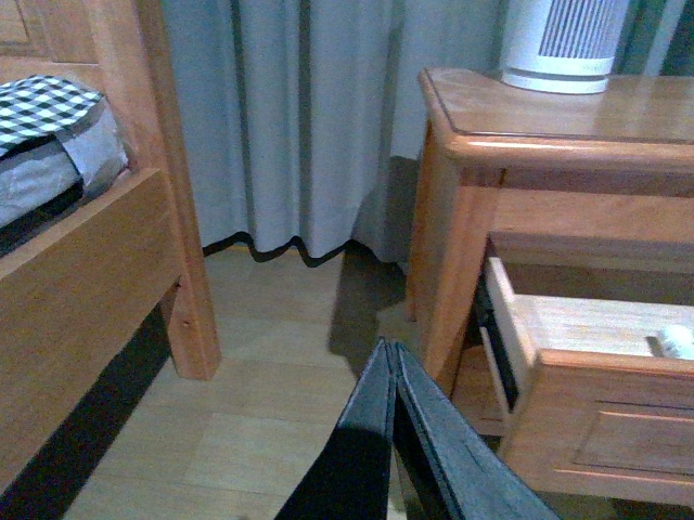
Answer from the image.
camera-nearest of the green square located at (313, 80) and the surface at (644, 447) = not visible
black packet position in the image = black packet not found
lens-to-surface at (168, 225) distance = 584 millimetres
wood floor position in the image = (272, 356)
